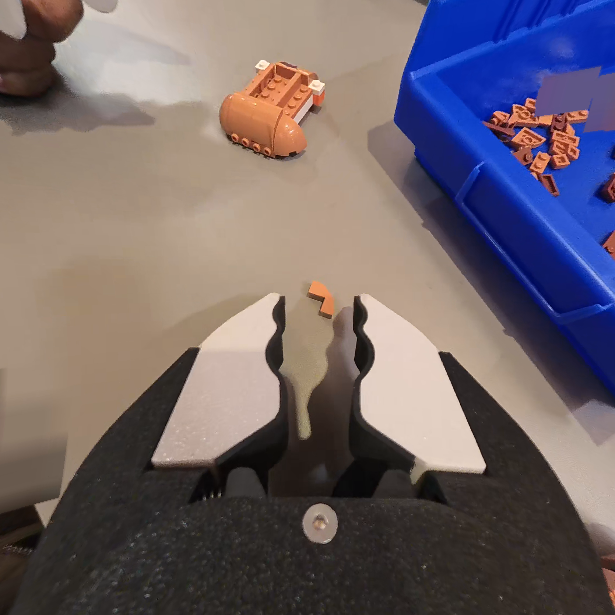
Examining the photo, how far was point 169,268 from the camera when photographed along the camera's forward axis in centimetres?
17.5

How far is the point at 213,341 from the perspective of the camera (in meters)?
0.10

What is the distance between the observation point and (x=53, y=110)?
21.9 cm

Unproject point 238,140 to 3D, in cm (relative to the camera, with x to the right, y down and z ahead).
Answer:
(-4.5, -10.9, 20.1)

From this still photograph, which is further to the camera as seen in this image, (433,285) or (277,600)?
(433,285)

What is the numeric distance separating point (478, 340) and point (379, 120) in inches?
6.43

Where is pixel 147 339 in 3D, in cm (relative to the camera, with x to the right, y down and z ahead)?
(-8.4, 1.7, 16.1)

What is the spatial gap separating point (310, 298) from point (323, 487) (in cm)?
9.4

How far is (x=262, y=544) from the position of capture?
46 mm

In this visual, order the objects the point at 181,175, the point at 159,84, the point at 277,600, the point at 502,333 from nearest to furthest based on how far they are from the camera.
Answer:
the point at 277,600 < the point at 502,333 < the point at 181,175 < the point at 159,84

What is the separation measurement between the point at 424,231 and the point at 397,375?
0.407ft

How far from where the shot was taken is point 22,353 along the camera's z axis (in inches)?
6.28

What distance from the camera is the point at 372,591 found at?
0.134 feet

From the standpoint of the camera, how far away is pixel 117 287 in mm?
171

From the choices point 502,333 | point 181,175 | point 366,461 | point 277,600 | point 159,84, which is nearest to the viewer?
point 277,600

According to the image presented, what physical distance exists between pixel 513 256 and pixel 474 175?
0.04m

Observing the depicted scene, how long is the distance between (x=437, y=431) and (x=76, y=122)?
0.28 metres

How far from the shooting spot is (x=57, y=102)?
22.1 centimetres

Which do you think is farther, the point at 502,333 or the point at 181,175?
the point at 181,175

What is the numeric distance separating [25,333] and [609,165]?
1.188 feet

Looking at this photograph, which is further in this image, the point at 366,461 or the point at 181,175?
the point at 181,175

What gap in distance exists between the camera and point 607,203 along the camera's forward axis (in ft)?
0.58

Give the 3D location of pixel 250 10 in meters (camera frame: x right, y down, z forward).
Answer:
(-0.045, -0.242, 0.253)
